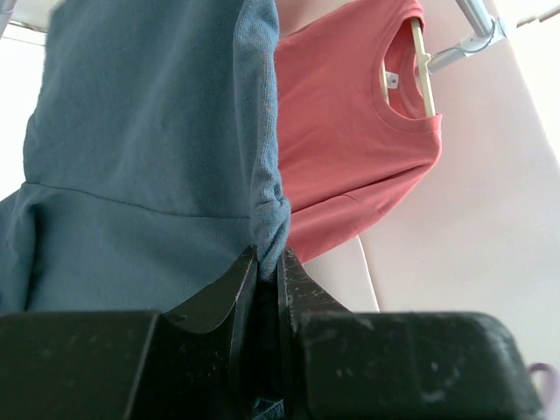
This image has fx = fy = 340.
Prompt: Need the farther of the spot at 215,202 and the spot at 510,270 from the camera.
Response: the spot at 510,270

Prompt: How much more distant from the viewpoint is the spot at 518,248 than the spot at 187,116?
Response: 41.3 cm

Prompt: Find the difference in distance from the camera, the spot at 356,255 versus the spot at 492,70.
Response: 20.6 cm

Prompt: Let me know whether the spot at 459,269 is farther from the camera than 36 cm. True or false?
Response: true

Prompt: How distant is the spot at 492,70 from the spot at 215,202?
Response: 60.0 cm

